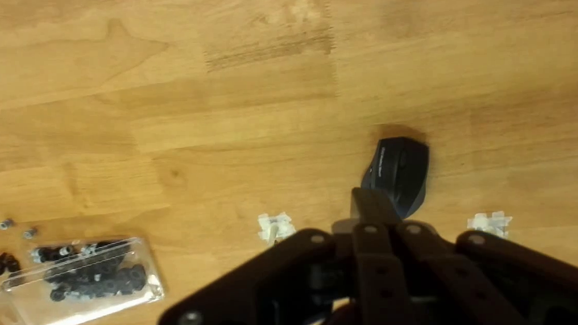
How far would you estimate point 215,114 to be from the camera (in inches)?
16.80

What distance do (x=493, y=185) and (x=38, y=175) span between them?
1.819 feet

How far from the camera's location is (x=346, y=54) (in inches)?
14.95

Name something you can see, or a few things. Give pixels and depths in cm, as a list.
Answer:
- mouse (402, 163): 39.2 cm

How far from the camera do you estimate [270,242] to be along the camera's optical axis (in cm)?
47.1

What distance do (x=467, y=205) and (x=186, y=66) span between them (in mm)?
348

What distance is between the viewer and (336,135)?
417 millimetres

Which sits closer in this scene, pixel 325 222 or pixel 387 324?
pixel 387 324

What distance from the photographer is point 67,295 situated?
54.6 centimetres

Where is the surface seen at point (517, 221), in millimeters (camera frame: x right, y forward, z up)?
(262, 429, -68)

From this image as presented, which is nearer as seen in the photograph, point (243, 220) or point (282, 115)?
point (282, 115)

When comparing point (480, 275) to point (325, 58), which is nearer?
point (480, 275)

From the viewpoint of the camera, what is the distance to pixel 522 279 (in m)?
0.10

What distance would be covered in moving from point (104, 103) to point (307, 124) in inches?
9.20

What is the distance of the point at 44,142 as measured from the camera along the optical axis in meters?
0.47

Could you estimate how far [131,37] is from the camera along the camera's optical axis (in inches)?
15.88

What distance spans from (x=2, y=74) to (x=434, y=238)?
19.94 inches

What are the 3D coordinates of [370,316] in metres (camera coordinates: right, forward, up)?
(0.017, 0.078, -0.032)
